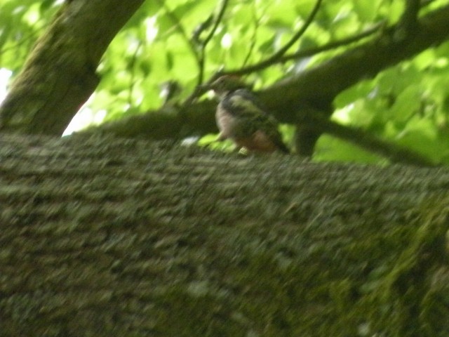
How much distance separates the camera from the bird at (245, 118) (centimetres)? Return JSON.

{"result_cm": 191}

